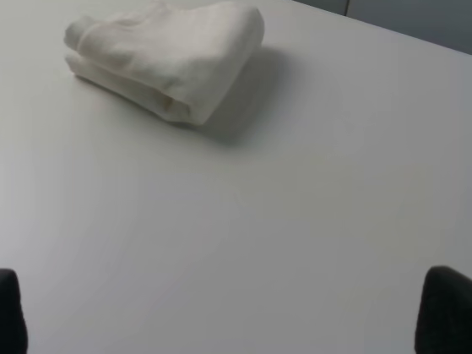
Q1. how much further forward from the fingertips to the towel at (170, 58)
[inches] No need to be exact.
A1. 16 inches

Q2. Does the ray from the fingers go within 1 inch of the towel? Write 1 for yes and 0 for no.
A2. 0

